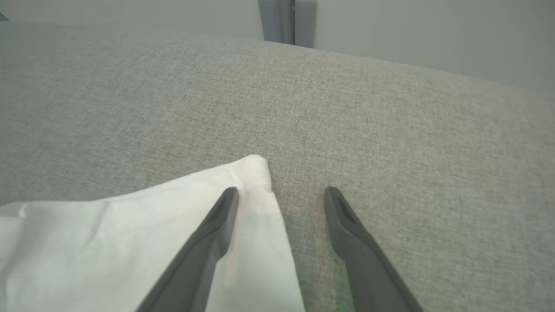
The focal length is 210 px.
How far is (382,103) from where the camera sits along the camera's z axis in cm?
13.3

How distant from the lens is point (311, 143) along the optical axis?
120 mm

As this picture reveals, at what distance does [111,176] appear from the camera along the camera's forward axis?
0.376 ft

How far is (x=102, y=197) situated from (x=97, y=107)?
0.234 feet

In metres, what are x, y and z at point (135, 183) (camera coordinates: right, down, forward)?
(-0.075, 0.005, 0.112)

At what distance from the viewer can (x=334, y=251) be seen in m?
0.095

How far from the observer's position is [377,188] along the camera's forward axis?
0.107m

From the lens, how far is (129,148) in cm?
12.2

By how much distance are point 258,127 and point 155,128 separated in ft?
0.206

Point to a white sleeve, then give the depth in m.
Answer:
(130,225), 0.097 m

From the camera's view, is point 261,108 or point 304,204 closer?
point 304,204

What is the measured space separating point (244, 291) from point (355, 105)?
119 millimetres

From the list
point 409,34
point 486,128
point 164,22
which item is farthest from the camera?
point 164,22

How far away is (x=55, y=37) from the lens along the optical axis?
192mm

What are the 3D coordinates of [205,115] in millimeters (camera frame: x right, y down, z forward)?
(-45, -35, 131)

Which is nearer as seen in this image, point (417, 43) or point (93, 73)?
point (93, 73)

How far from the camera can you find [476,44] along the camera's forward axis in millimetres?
347

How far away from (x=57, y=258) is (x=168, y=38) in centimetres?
17.3
